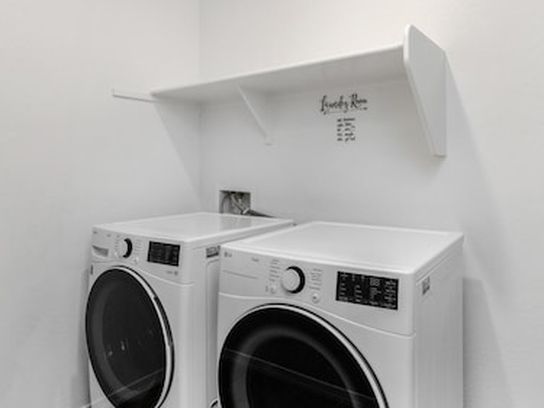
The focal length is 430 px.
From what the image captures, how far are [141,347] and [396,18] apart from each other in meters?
1.67

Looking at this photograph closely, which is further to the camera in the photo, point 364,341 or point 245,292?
point 245,292

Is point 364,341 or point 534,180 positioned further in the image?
point 534,180

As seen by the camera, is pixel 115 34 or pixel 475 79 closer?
pixel 475 79

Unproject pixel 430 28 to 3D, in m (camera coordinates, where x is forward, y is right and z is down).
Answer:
(1.64, 0.64, -0.71)

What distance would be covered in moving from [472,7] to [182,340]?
161cm

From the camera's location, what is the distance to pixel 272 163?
220cm

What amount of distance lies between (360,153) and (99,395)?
4.91ft

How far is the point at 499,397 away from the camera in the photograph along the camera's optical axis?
5.25 feet

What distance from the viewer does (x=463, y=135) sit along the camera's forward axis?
63.1 inches

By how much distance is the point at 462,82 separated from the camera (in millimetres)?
1591

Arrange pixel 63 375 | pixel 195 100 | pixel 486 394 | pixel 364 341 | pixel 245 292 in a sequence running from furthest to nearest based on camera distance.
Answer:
pixel 195 100 → pixel 63 375 → pixel 486 394 → pixel 245 292 → pixel 364 341

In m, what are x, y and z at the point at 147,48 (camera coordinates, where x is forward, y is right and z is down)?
(2.22, -0.64, -0.81)

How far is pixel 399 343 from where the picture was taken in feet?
3.52

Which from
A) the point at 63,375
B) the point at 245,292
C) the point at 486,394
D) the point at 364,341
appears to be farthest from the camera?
the point at 63,375

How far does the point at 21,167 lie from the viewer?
1.80m

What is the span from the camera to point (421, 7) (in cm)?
165

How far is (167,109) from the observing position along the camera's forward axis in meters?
2.34

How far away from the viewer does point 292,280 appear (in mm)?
1240

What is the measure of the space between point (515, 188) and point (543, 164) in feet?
0.40

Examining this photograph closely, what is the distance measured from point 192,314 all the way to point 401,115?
1122 millimetres

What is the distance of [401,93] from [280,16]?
789mm

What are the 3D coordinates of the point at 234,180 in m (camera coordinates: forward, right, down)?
(2.37, -0.20, -0.13)
